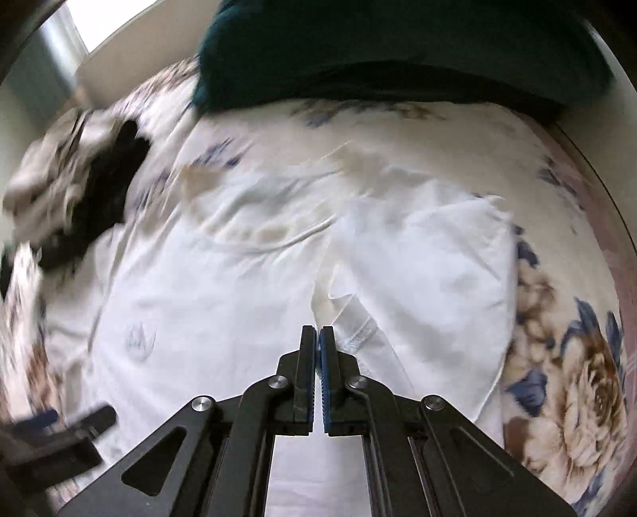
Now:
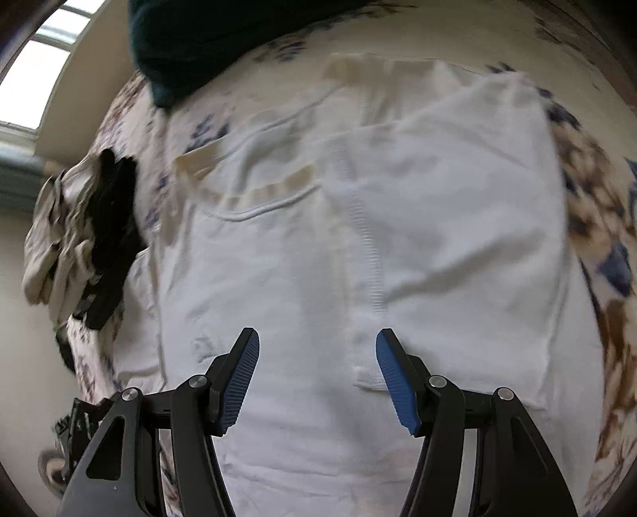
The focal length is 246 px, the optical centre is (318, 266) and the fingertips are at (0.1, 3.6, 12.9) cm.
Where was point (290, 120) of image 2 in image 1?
[289, 181]
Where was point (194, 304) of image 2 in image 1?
[143, 297]
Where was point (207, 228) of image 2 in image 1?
[182, 239]
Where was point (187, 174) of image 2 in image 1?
[187, 182]
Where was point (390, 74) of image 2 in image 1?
[384, 177]
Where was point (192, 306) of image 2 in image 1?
[141, 298]
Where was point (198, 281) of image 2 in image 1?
[156, 280]
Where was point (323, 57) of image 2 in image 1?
[341, 138]
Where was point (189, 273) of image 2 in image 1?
[151, 268]
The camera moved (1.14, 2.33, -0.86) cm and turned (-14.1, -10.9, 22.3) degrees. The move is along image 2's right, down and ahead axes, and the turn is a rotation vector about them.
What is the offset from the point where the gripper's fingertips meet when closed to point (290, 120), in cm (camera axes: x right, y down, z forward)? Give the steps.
Match in image 1: (289, 181)
Lens distortion: too large to triangulate
Depth by eye ≈ 18.7 cm
Right of the camera ≈ -2.5 cm
Down from the camera ≈ -12.8 cm
From the fingertips = (right, down, depth) − fingertips = (-2.5, -12.8, 18.7) − (0.1, 3.6, 12.9) = (-2.6, -16.4, 5.8) cm
If I closed now, would that point be between the fingertips? no
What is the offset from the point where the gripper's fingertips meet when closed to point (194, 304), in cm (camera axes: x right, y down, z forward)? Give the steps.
Match in image 1: (143, 297)
Lens distortion: too large to triangulate
Depth by eye ≈ 21.5 cm
Right of the camera ≈ -12.0 cm
Down from the camera ≈ 3.7 cm
From the fingertips = (right, down, depth) − fingertips = (-12.0, 3.7, 21.5) − (0.1, 3.6, 12.9) = (-12.1, 0.1, 8.6) cm
If I closed now, would that point be between the fingertips? no
